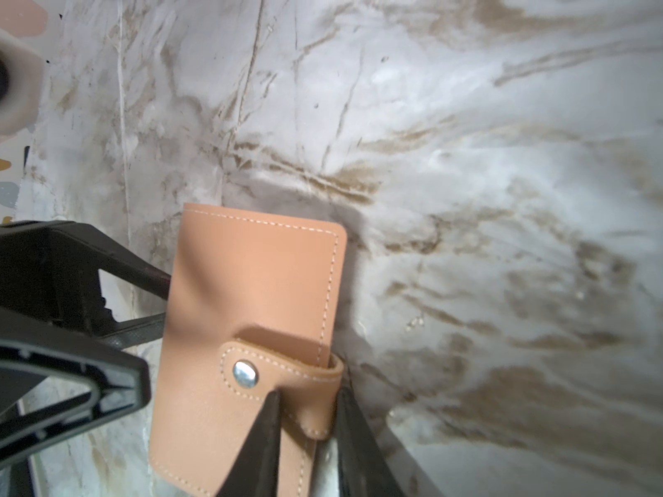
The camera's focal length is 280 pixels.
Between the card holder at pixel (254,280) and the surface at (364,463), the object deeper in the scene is the card holder at pixel (254,280).
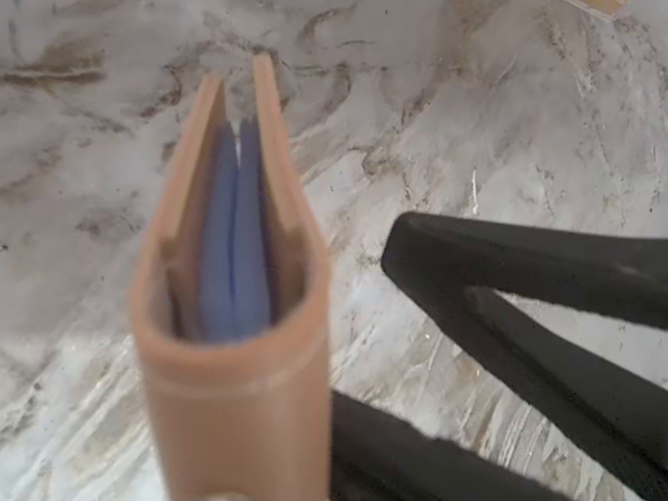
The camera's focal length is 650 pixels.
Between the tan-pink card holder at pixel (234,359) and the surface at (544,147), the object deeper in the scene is the surface at (544,147).
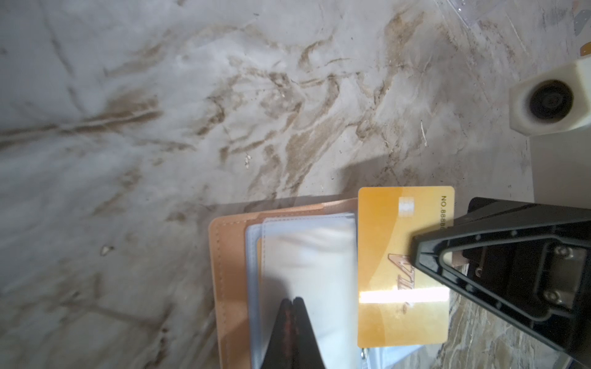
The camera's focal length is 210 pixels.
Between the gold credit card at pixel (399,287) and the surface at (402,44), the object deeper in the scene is the surface at (402,44).
